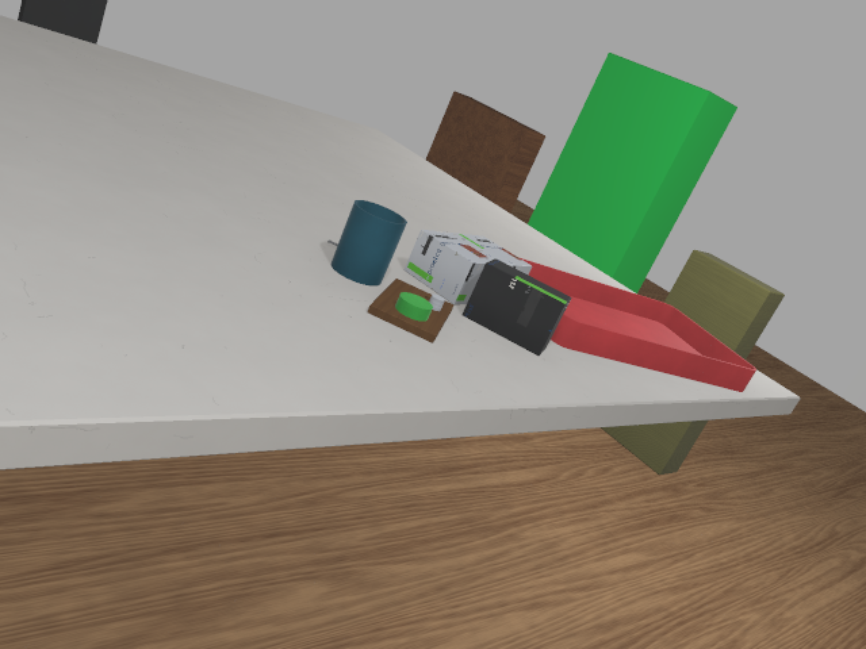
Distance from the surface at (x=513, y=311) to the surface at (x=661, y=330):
396 mm
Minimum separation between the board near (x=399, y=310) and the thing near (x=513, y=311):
12 mm
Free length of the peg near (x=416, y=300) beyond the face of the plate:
13 mm
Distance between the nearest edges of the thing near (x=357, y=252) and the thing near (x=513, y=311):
89 mm
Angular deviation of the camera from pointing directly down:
71 deg
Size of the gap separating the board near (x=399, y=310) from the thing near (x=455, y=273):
26 mm
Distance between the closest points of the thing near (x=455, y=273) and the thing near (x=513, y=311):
9 mm
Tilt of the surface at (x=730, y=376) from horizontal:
90 deg
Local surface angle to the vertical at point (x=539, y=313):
0 deg
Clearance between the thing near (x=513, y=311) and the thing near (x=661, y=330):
35 mm
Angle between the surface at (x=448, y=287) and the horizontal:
90 deg
